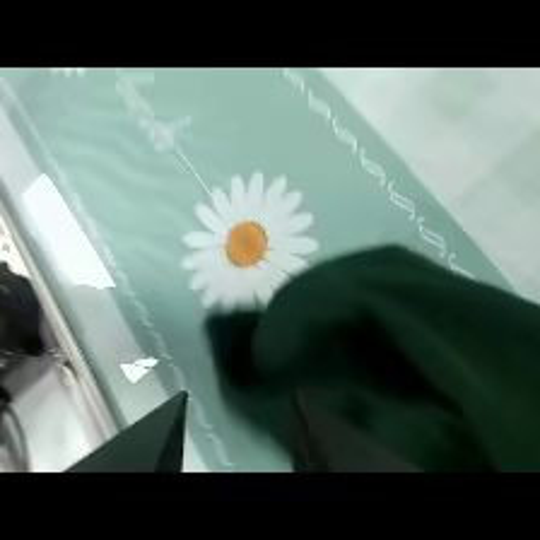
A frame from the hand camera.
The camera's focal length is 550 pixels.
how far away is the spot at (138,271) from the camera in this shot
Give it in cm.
I'd estimate 47.8 cm.
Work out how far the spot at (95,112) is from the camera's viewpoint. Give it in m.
Depth: 0.485 m.
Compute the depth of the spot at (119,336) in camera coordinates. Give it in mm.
Maybe 478 mm.
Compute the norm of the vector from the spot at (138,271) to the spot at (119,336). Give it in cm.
roughly 5.9 cm
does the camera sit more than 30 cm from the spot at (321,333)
Yes.
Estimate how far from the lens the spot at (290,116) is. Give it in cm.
That's 43.8 cm.
